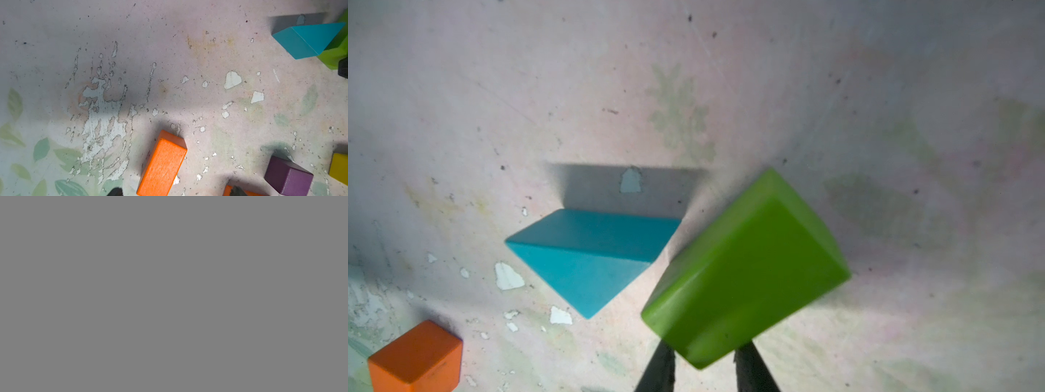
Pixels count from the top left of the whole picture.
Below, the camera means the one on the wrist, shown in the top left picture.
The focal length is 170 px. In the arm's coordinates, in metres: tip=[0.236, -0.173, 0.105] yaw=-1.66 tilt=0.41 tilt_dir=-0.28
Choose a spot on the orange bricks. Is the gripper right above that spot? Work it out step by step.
Orange bricks: at (162, 167)
Going straight down, the gripper lands at: (172, 141)
Offset right in the picture ≈ -0.009 m
Offset up in the picture ≈ -0.023 m
Picture right, in the arm's axes = (cos(yaw), sin(yaw)) = (cos(-1.66), sin(-1.66)) = (-0.089, -0.996)
Picture up, in the arm's axes = (-sin(yaw), cos(yaw)) = (0.996, -0.089)
Move = offset right × picture right + offset up × picture up = -0.009 × (-0.089, -0.996) + (-0.023) × (0.996, -0.089) = (-0.022, 0.011) m
Goal = tip + move = (0.236, -0.173) + (-0.022, 0.011) = (0.214, -0.162) m
Distance to move = √((-0.022)² + 0.011²) = 0.025 m
Lined up (within 0.02 m)? 0.025 ≥ 0.02, so no
